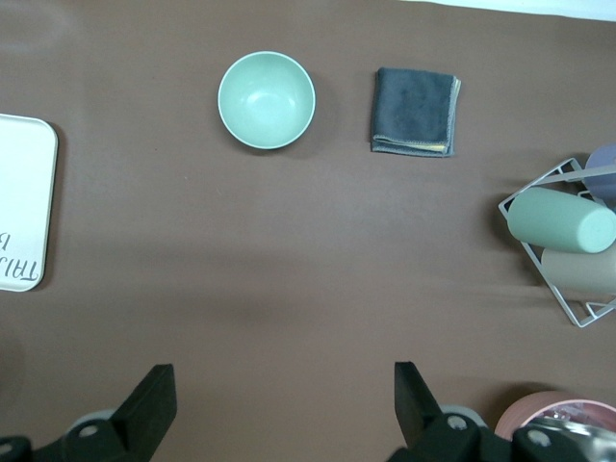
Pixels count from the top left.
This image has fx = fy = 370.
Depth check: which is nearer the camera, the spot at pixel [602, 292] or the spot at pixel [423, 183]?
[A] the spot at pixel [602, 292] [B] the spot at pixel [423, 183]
[A] the spot at pixel [602, 292]
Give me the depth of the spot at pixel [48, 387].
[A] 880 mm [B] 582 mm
[B] 582 mm
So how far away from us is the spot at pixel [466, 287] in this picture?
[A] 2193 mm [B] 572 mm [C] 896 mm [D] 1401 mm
[B] 572 mm
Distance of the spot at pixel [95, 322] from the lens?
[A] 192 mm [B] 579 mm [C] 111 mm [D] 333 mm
[B] 579 mm
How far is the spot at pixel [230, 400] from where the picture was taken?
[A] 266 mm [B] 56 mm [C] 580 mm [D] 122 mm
[C] 580 mm
